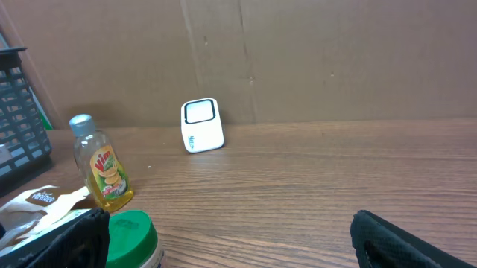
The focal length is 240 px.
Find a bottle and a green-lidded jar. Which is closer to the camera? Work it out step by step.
Bottle: pixel (100, 167), depth: about 37.8 cm
Green-lidded jar: pixel (136, 251), depth: about 22.6 cm
Depths: 22.6 < 37.8
Closer to the camera: green-lidded jar
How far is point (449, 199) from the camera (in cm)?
31.9
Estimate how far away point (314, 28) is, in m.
0.51
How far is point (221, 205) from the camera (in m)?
0.38
